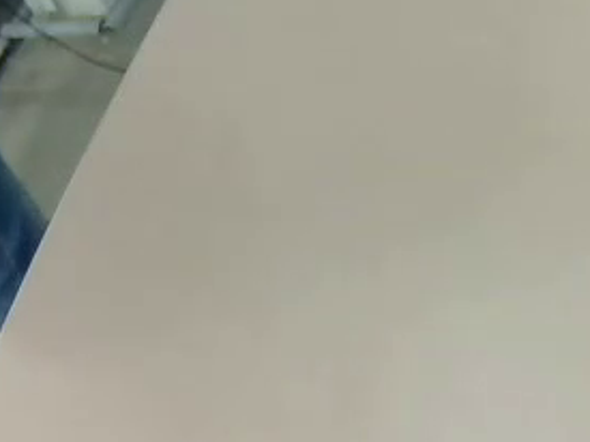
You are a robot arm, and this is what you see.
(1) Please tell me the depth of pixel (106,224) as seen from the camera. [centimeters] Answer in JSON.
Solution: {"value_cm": 60.1}
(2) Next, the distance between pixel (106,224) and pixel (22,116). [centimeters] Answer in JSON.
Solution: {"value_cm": 165.1}
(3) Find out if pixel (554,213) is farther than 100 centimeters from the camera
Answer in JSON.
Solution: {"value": false}
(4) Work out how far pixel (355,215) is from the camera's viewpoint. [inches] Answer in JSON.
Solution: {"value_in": 22.1}
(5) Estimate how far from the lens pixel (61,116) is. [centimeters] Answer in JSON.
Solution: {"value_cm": 206.1}
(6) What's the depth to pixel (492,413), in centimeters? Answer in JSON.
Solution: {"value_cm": 45.3}
